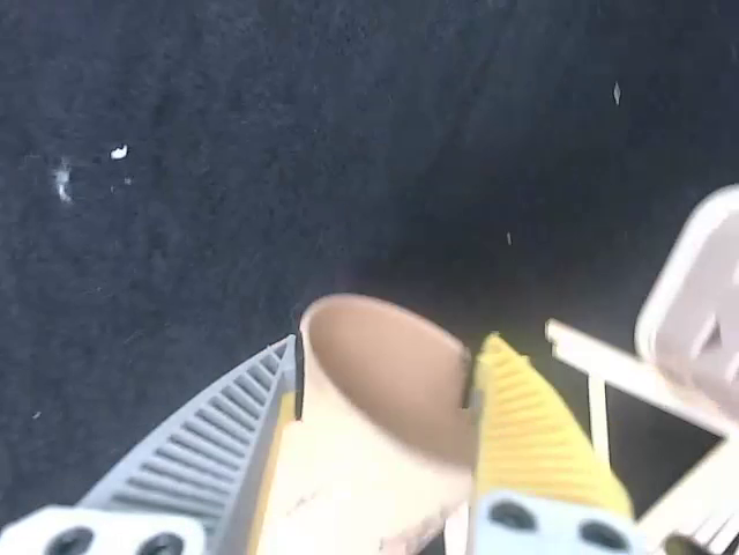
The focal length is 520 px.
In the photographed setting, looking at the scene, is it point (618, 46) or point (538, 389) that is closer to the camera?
point (538, 389)

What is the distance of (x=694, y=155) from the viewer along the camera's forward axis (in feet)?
0.539

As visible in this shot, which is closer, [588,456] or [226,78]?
[588,456]

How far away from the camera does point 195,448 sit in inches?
3.60

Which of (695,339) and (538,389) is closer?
(538,389)

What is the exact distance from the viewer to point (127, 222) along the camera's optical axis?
0.562 feet

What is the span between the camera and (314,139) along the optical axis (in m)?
0.164

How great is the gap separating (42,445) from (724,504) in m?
0.264

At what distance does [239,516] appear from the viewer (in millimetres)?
82

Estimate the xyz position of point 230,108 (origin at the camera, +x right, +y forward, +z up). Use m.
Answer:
(-0.039, 0.161, 0.050)

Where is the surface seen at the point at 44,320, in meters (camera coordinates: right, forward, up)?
(-0.108, 0.182, -0.017)

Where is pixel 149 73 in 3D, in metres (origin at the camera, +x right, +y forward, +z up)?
(-0.062, 0.159, 0.059)

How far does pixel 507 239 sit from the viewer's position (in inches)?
6.78

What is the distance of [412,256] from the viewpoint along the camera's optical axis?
0.174 m

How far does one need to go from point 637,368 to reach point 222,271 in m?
0.148

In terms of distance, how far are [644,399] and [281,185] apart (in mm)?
149

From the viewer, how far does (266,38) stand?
0.510ft

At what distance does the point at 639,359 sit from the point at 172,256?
0.164 m

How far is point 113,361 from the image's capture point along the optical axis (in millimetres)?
187

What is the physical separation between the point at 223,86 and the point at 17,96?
0.063 m

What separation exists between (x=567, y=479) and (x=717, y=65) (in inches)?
5.51
